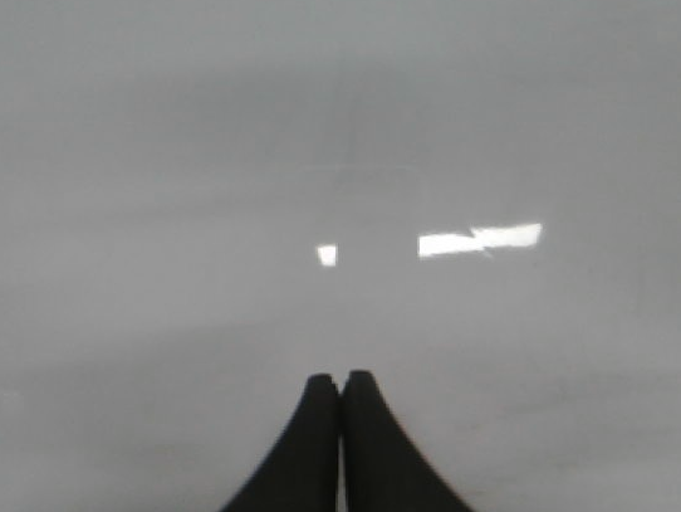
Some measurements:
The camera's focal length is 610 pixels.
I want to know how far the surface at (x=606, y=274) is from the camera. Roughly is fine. Looks like 168 millimetres.
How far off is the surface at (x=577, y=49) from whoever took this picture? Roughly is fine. Estimated at 162 millimetres.
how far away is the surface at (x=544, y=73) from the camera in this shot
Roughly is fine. Somewhere near 164 millimetres.
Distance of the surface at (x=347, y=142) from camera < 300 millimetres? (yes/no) Yes
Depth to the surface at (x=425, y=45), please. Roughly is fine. 166 millimetres, roughly.
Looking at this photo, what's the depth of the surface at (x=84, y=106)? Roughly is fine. 178 millimetres.
